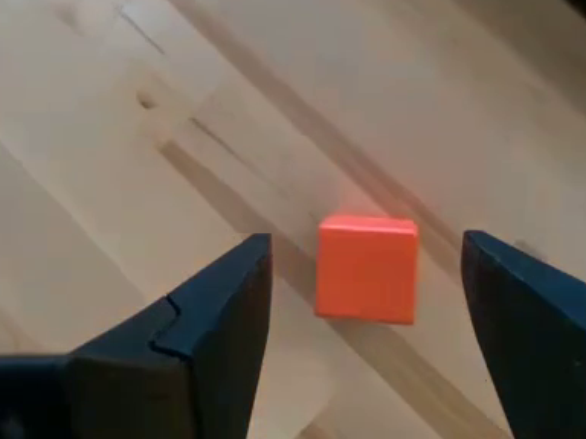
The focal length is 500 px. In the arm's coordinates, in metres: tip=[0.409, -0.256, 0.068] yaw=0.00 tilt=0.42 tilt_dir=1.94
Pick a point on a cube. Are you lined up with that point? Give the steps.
Cube: pixel (368, 244)
Where the gripper would land: (383, 234)
Offset right in the image ≈ -0.004 m
Offset up in the image ≈ -0.003 m
Image right, in the arm's axes = (cos(yaw), sin(yaw)) = (cos(0.00), sin(0.00)) = (1.000, 0.000)
Image up, in the arm's axes = (-sin(yaw), cos(yaw)) = (0.000, 1.000)
Move = offset right × image right + offset up × image up = -0.004 × (1.000, 0.000) + (-0.003) × (0.000, 1.000) = (-0.004, -0.003) m
New position = tip + move = (0.409, -0.256) + (-0.004, -0.003) = (0.405, -0.259) m
Distance to move = √((-0.004)² + (-0.003)²) = 0.005 m
Lined up (within 0.02 m)? 0.005 < 0.02, so yes
